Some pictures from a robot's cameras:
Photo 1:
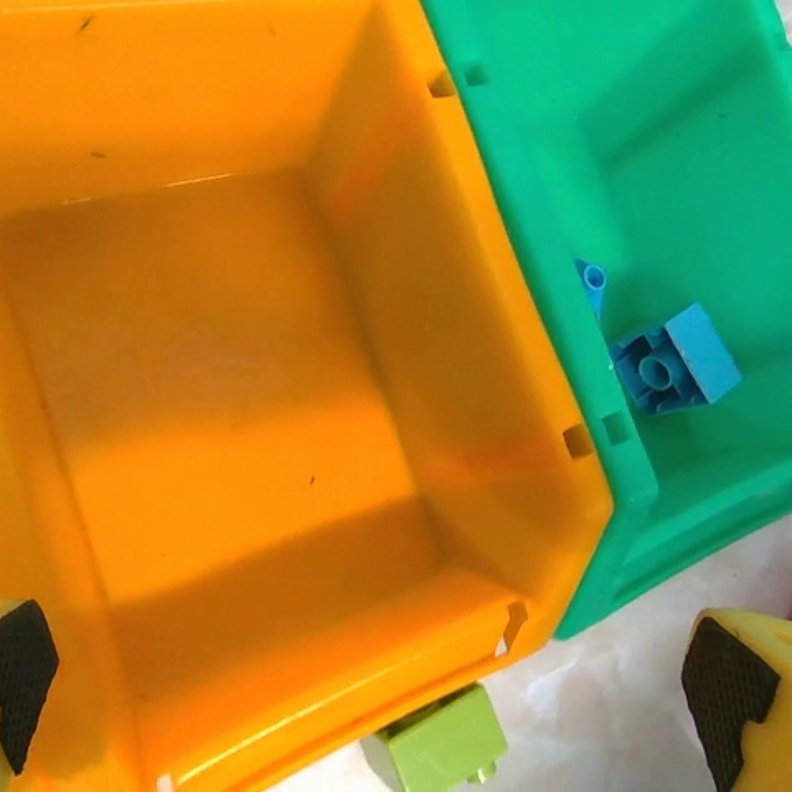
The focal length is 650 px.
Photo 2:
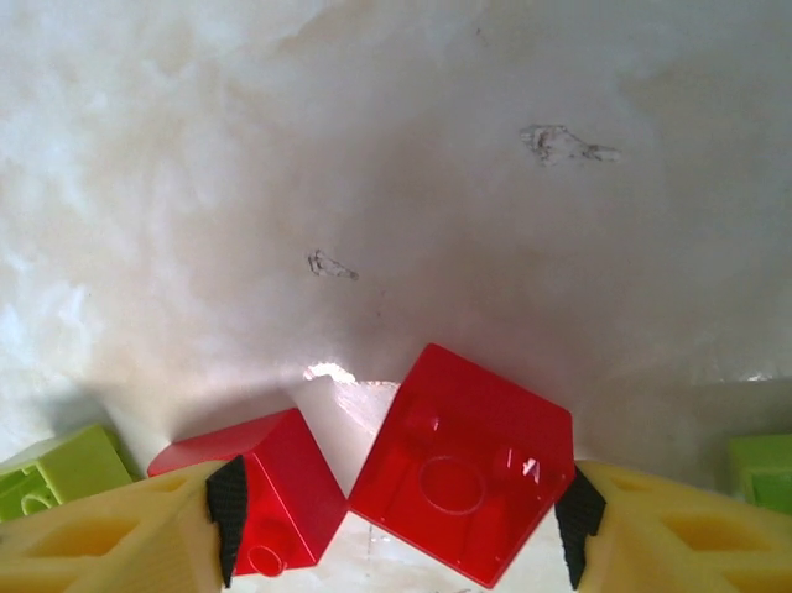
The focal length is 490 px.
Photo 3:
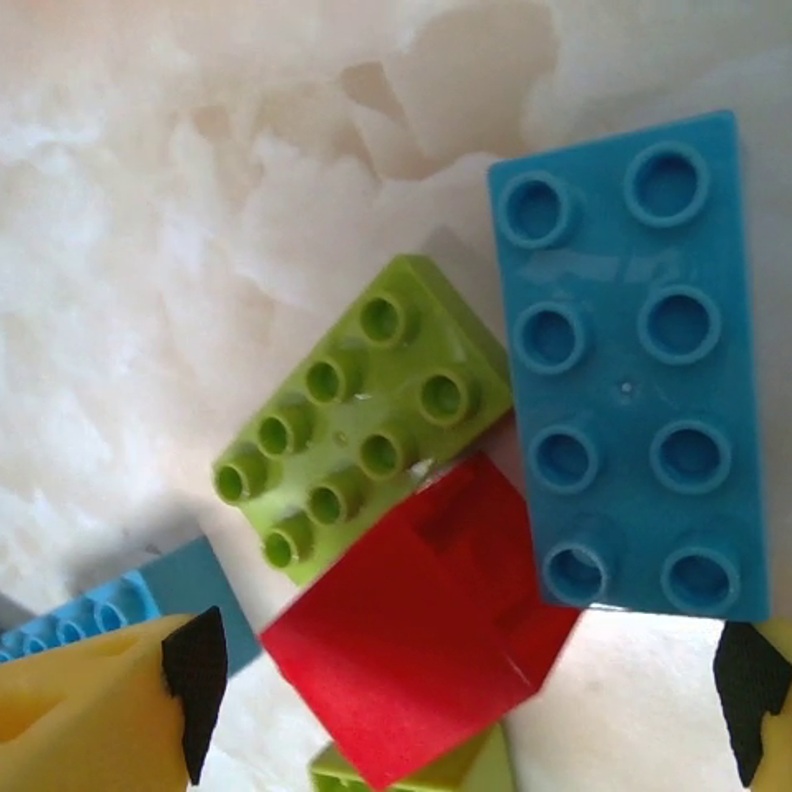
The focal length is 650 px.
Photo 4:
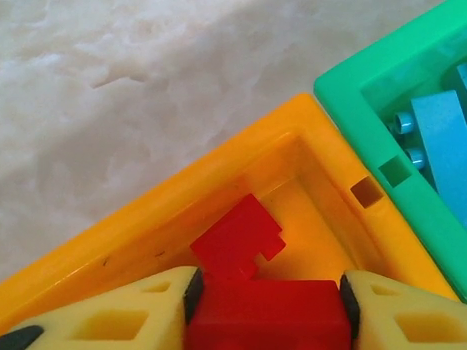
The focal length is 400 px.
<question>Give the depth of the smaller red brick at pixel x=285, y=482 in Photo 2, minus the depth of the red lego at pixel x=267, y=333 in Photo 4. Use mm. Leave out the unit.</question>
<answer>37</answer>
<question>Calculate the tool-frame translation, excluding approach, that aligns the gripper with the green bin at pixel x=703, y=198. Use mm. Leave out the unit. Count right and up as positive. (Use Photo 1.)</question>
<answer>(+118, +37)</answer>
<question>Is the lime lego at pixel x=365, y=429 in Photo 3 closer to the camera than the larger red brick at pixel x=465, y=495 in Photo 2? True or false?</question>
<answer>false</answer>
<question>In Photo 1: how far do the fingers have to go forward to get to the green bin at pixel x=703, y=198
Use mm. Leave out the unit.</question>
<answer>164</answer>
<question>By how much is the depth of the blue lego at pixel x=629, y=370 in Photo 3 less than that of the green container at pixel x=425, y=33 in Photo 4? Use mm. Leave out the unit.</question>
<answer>34</answer>
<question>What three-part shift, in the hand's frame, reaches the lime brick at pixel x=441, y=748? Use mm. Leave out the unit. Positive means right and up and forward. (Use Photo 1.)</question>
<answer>(+20, -85, +44)</answer>
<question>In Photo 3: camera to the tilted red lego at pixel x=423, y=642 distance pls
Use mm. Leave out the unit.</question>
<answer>94</answer>
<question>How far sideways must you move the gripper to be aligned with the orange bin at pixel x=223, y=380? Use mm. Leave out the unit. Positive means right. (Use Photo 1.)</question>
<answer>-43</answer>
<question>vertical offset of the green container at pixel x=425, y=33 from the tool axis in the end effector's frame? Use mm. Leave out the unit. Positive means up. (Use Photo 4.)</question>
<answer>+50</answer>
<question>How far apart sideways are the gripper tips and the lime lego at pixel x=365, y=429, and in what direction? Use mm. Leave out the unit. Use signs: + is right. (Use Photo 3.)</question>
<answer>-18</answer>
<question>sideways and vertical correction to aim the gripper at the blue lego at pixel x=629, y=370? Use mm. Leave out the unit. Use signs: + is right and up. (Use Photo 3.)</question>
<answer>(+21, +40)</answer>
